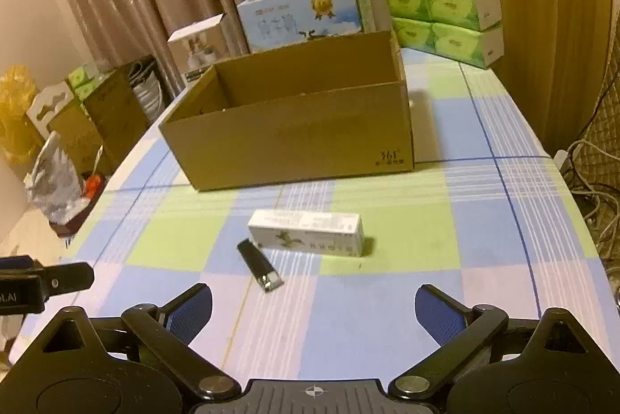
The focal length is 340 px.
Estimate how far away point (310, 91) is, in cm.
57.8
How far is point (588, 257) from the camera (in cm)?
26.0
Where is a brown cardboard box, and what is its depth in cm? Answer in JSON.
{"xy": [318, 108], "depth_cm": 37.1}
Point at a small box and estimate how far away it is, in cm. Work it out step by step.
Location: (315, 232)
Opposite edges: (304, 251), (307, 211)
Span in pixels = sqrt((307 - 304)^2 + (251 - 211)^2) = 40 px
Actual span: about 4.4 cm
Distance = focal length * actual span / span in pixels = 340 * 4.4 / 40 = 37.4 cm
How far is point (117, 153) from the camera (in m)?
1.24
